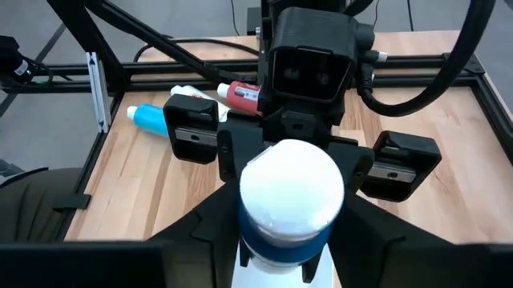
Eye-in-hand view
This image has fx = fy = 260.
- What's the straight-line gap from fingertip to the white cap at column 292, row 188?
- 43 mm.
